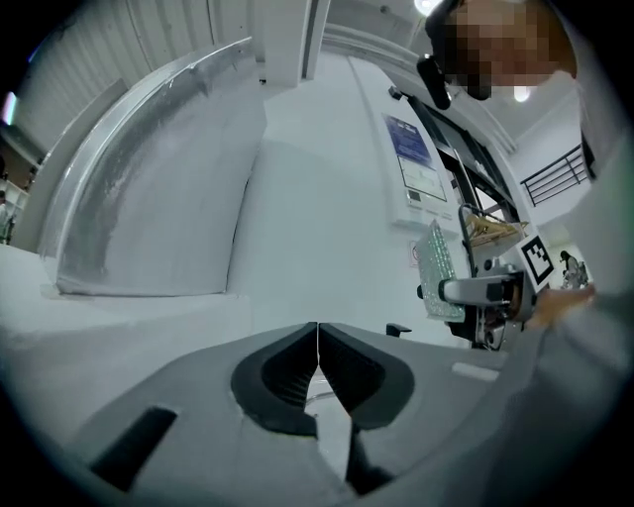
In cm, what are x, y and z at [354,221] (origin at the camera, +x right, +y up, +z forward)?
(13.6, 10.9, 53.8)

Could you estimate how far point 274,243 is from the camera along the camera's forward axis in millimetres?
469

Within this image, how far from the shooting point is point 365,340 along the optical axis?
0.260 ft

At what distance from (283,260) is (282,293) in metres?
0.101

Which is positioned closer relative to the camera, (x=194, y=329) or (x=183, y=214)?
(x=194, y=329)

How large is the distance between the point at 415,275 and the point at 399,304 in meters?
0.140

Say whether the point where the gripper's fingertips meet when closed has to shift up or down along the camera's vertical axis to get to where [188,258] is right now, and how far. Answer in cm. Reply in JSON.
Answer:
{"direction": "up", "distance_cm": 3.8}

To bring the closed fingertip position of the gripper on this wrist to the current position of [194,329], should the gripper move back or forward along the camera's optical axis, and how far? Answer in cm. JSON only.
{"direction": "forward", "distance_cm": 3.7}

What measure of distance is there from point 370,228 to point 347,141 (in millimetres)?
480

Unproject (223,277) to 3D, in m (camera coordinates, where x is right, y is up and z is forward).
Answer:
(-0.263, -0.076, 0.377)

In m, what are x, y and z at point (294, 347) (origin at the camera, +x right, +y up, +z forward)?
(-0.014, -0.061, 0.084)

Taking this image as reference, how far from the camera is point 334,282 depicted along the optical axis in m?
0.470

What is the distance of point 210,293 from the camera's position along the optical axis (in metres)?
0.313

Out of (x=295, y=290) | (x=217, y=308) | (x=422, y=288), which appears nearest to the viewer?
(x=422, y=288)

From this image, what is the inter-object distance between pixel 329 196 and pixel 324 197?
2.0 cm

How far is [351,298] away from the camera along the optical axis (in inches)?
18.31

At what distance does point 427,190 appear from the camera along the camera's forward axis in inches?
24.06

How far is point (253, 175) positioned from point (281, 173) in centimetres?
11.1

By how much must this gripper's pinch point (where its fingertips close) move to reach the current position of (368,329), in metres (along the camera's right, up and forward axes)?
(0.158, -0.204, 0.333)

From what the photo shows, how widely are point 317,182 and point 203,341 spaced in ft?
1.893

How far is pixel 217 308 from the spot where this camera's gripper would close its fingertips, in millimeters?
217

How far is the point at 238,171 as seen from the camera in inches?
15.36

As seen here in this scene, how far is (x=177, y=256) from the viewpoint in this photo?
8.02 inches

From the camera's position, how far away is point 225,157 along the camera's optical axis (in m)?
0.306

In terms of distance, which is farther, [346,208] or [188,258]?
[346,208]

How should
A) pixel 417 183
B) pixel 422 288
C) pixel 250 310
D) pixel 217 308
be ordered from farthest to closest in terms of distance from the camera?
pixel 417 183
pixel 250 310
pixel 217 308
pixel 422 288
